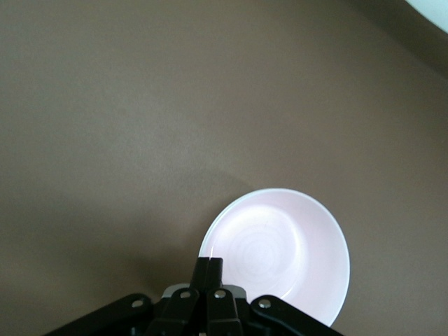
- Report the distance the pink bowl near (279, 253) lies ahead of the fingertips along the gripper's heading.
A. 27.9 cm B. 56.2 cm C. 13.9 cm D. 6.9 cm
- D.
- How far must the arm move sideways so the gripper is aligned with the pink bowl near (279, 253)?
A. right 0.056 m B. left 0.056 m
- A.
